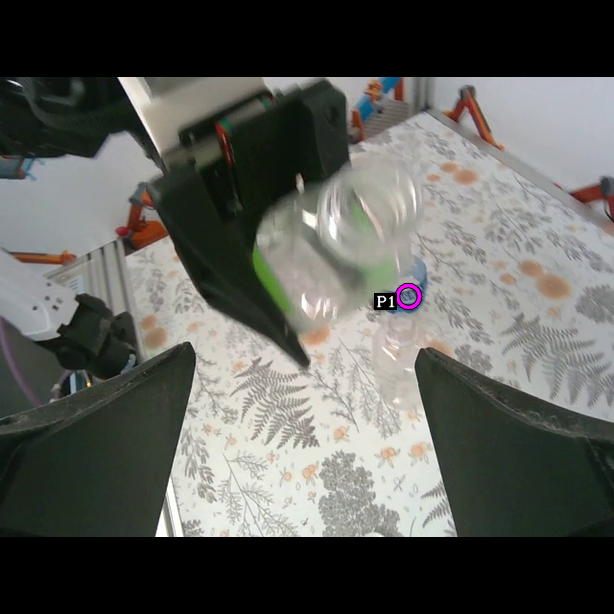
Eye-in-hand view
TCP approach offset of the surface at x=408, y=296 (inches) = 8.2
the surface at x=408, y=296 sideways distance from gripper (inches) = 4.5 right
